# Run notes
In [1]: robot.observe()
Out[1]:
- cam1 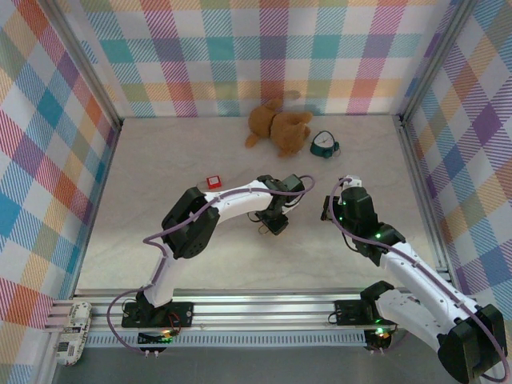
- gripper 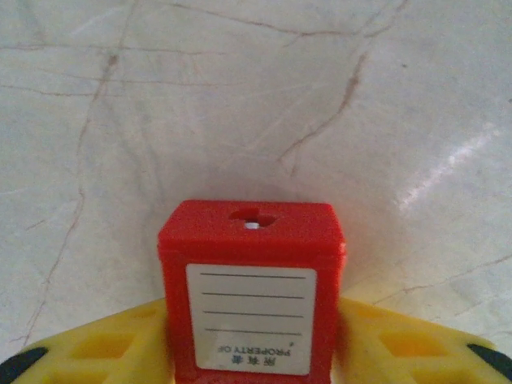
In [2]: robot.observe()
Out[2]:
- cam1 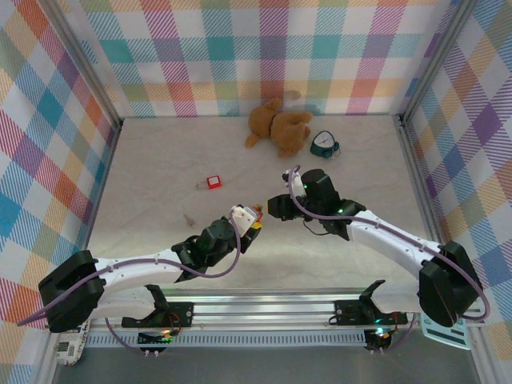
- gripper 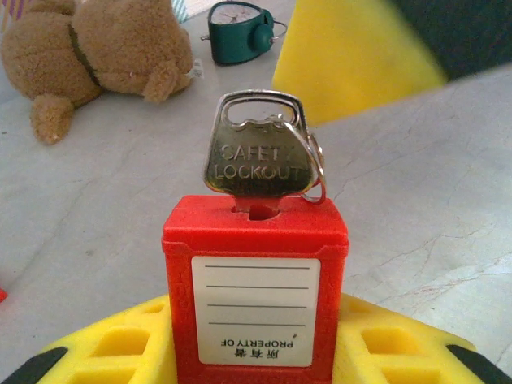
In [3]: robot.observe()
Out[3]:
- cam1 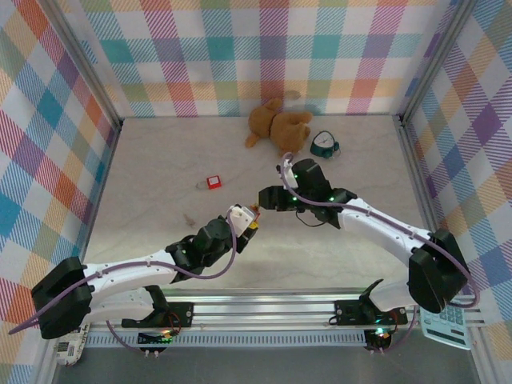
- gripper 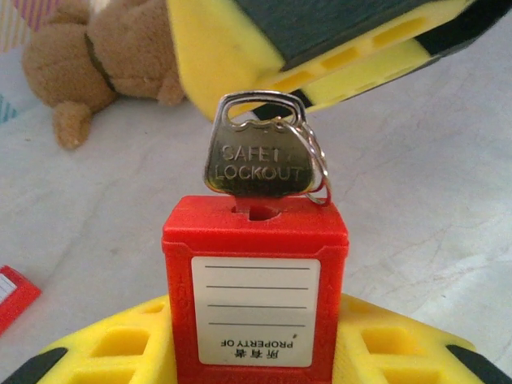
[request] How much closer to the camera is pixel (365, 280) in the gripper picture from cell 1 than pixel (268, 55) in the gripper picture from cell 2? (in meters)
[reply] 0.370 meters
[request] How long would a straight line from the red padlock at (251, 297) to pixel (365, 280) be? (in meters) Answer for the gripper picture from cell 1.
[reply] 0.036 meters
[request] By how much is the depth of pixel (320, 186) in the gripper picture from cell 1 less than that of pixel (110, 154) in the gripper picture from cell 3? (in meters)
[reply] 0.302 meters
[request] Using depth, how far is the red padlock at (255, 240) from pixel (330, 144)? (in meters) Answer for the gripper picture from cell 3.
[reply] 0.283 meters
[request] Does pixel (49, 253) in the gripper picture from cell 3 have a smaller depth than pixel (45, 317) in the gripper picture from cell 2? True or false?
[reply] false
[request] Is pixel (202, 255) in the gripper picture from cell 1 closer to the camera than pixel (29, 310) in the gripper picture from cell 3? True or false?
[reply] true
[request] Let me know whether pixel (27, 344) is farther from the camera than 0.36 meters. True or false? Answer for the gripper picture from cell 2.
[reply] false
